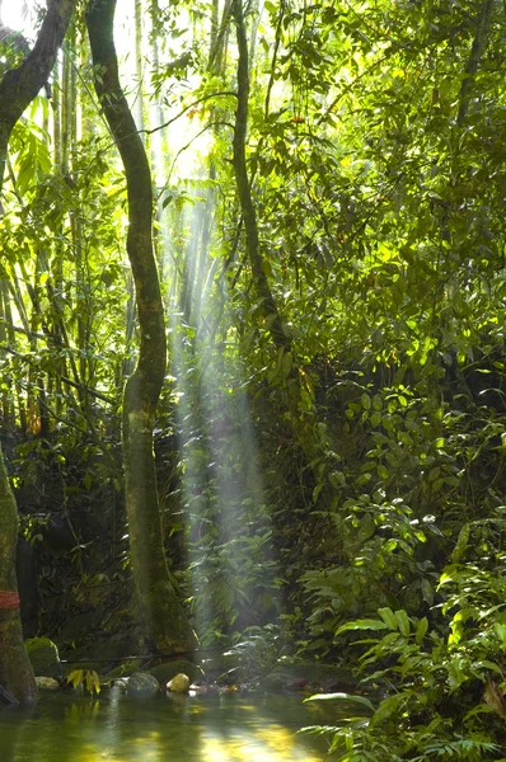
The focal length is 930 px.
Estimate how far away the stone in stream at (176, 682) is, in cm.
510.5
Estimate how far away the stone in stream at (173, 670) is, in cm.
530.1
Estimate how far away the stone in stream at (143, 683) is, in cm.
507.0
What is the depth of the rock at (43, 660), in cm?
557.4
